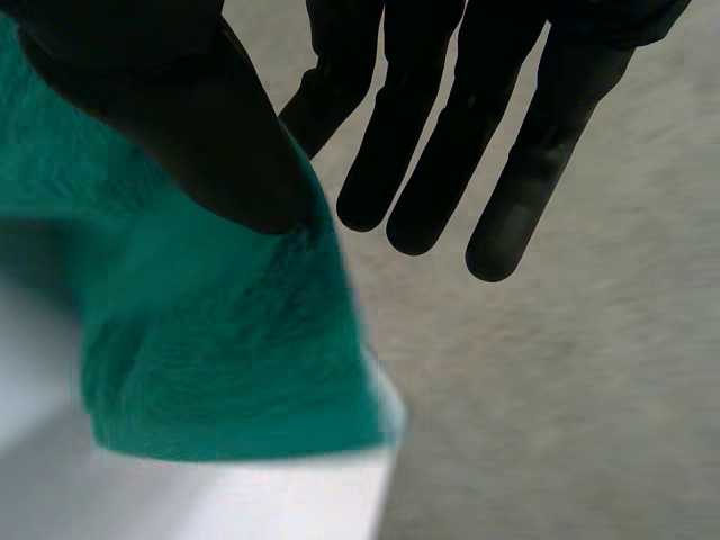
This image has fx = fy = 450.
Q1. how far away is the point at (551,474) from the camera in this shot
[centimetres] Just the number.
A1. 74.2

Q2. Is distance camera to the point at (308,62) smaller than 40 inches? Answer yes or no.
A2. yes

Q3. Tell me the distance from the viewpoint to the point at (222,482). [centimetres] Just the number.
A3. 38.1

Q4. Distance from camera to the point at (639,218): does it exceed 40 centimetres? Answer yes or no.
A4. yes

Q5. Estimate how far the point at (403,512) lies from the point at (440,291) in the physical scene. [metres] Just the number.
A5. 0.447

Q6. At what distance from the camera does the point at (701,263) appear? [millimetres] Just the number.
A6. 608

